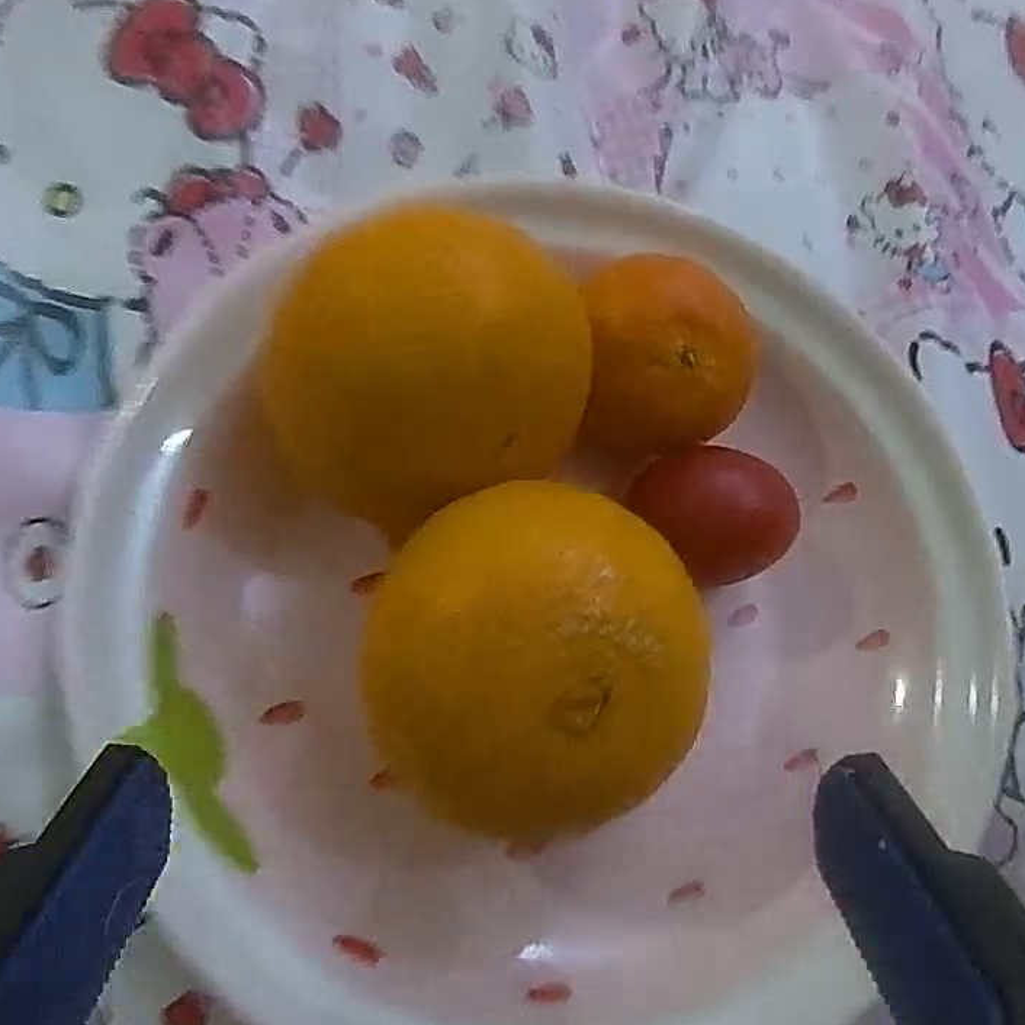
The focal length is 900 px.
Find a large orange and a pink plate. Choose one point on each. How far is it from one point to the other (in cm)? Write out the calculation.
Large orange: pixel (536, 639), depth ≈ 13.3 cm
Pink plate: pixel (632, 973), depth ≈ 16.2 cm
Gap across the image ≈ 7.6 cm
Depth gap = 16.2 − 13.3 = 2.9 cm
Total distance = √(gap across the image² + depth gap²) = √(7.6² + 2.9²) = 8.1 cm
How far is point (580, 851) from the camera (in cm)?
17.6
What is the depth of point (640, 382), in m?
0.180
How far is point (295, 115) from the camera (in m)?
0.207
